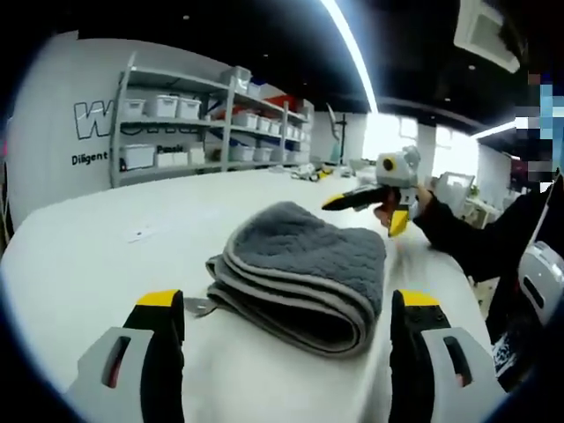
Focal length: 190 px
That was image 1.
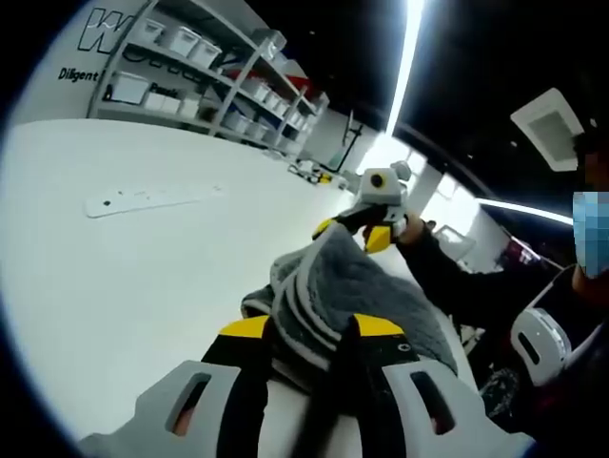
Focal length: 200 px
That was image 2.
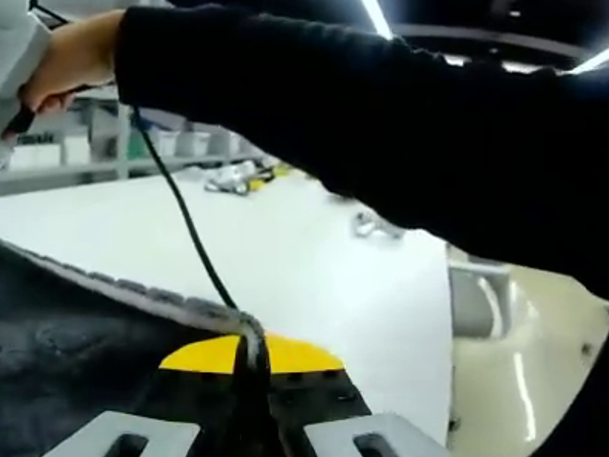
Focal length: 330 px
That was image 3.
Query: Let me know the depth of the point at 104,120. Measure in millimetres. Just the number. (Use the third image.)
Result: 2566
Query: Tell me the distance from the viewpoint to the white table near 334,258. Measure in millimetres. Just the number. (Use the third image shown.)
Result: 587
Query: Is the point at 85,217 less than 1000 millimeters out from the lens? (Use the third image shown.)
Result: Yes.
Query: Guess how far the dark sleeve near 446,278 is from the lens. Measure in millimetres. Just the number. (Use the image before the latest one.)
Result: 393
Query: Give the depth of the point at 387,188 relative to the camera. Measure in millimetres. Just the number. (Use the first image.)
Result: 320
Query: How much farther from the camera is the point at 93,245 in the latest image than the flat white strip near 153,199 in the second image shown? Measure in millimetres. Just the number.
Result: 285
